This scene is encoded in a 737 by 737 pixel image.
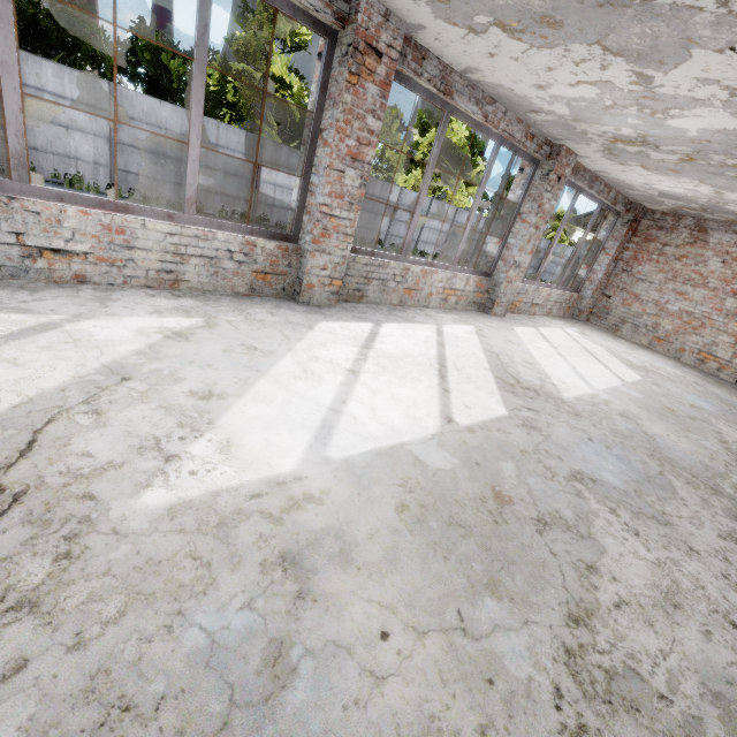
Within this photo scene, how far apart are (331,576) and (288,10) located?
478cm

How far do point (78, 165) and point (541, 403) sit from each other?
17.9 metres

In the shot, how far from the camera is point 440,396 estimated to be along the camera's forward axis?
3.53m

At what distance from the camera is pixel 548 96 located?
4645 millimetres

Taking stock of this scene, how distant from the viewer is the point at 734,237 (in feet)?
27.8

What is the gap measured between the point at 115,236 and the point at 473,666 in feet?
13.9

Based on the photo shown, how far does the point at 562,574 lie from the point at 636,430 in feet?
9.82

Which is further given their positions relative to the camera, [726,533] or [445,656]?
[726,533]

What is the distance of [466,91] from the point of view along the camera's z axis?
4.98m

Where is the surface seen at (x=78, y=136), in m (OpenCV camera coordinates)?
(-10.55, -8.46, 13.43)

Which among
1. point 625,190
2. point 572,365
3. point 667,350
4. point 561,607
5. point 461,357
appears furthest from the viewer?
point 667,350

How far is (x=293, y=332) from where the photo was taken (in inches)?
155

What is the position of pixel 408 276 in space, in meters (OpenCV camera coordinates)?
(0.65, -1.50, 6.04)

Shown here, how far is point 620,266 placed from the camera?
10211 mm

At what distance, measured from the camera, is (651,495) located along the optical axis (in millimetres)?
2971

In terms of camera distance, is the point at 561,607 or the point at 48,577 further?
the point at 561,607

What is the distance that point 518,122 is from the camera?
19.1 ft

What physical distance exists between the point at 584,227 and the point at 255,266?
38.8 ft

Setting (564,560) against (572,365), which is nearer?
(564,560)

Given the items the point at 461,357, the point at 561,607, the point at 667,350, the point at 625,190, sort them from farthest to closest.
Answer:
the point at 667,350, the point at 625,190, the point at 461,357, the point at 561,607

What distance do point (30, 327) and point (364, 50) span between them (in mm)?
3996

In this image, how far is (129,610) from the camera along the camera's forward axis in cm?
128

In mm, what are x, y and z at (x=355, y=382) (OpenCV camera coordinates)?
(-118, 129, 3293)
